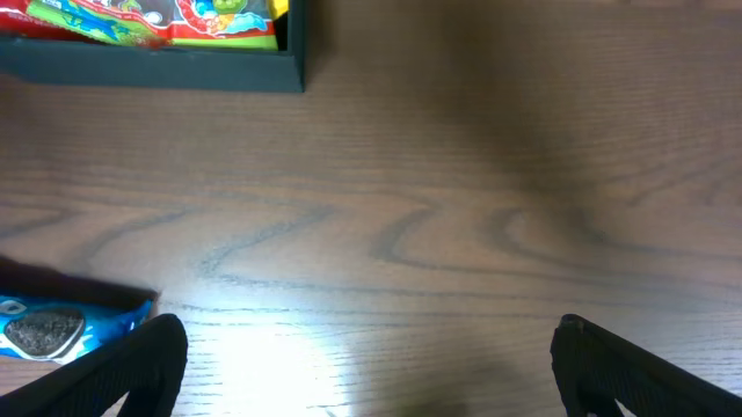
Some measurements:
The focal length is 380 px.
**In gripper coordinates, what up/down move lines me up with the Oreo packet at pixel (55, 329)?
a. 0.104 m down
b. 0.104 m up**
a

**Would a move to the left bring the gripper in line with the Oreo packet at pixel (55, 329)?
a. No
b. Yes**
b

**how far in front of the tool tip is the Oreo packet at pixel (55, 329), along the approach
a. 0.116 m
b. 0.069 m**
a

